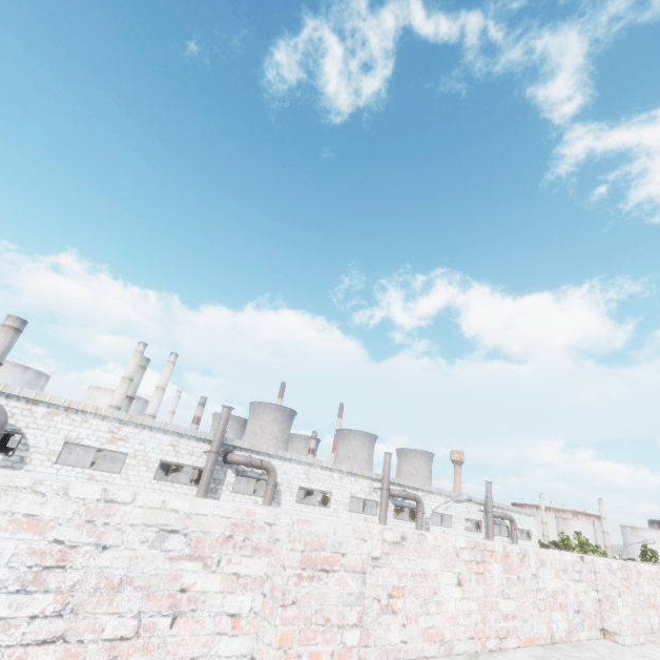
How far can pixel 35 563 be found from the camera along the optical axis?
4.87ft

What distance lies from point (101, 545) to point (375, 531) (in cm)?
178

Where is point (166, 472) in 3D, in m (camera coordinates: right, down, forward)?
(-16.65, 14.68, 34.17)

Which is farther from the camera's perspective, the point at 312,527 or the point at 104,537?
the point at 312,527

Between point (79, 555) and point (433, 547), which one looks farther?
point (433, 547)

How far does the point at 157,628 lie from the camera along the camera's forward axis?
1656 millimetres

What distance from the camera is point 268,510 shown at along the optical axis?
2.23 metres

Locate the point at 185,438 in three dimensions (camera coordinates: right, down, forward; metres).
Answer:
(-8.41, 6.43, 19.55)

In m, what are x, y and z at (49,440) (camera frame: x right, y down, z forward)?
(-13.49, 5.42, 16.17)

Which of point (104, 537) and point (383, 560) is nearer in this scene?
point (104, 537)

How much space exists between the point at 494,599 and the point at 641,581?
3.69m

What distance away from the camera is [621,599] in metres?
3.95

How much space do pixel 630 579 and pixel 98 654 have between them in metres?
5.79

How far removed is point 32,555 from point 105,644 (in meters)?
0.54

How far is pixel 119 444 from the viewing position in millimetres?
17675

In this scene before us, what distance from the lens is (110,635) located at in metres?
1.56

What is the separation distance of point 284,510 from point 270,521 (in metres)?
0.43

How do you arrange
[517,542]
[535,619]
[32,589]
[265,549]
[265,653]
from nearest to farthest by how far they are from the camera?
[32,589], [265,653], [265,549], [535,619], [517,542]

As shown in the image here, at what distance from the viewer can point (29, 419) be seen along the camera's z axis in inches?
629

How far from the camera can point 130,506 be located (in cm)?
173

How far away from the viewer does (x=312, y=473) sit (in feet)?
77.1

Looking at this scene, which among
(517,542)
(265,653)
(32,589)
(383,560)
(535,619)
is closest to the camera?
(32,589)

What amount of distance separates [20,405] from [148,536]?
19.9m
